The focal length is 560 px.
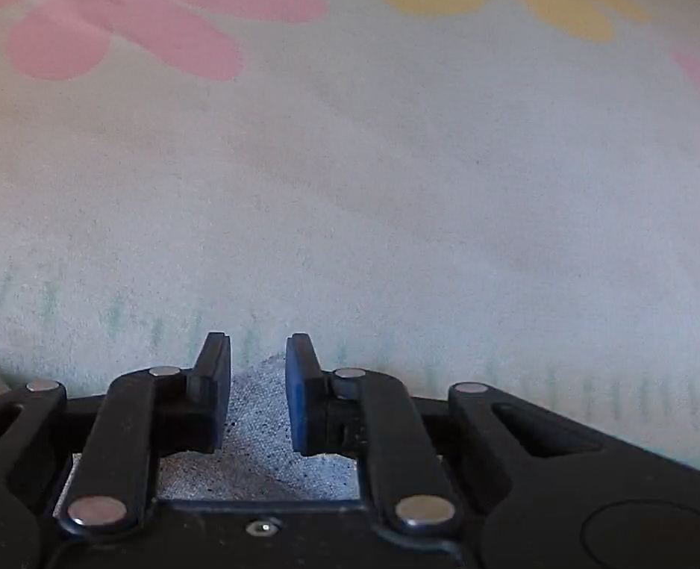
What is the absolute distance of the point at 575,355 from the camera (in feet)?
0.870

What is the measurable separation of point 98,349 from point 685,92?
1.555ft

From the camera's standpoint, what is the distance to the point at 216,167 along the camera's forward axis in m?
0.264

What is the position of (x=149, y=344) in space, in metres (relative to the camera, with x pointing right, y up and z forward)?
(-0.081, -0.026, 0.218)

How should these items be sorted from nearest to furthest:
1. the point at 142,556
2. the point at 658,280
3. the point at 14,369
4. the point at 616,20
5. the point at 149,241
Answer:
1. the point at 142,556
2. the point at 14,369
3. the point at 149,241
4. the point at 658,280
5. the point at 616,20

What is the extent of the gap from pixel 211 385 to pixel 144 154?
189 mm

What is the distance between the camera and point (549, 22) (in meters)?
0.390

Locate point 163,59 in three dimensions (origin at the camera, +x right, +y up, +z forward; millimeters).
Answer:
(-104, 127, 286)

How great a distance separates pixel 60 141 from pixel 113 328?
107 millimetres

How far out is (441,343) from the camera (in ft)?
0.826

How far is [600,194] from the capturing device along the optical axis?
317 mm

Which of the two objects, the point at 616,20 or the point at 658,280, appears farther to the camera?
the point at 616,20

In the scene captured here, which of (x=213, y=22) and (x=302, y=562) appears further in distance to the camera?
(x=213, y=22)

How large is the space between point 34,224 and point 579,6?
44.8 cm

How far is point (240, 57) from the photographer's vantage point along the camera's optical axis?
29.9 centimetres

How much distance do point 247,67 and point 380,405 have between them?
0.255 m

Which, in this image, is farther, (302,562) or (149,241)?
(149,241)

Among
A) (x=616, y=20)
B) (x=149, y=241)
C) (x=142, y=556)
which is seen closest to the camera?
(x=142, y=556)

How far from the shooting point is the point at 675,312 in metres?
0.292

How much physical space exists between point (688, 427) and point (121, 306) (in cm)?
29.6

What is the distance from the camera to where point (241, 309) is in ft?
0.773

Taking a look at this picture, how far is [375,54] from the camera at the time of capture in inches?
12.80

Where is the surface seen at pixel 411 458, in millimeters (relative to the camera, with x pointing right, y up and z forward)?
(9, -25, 77)
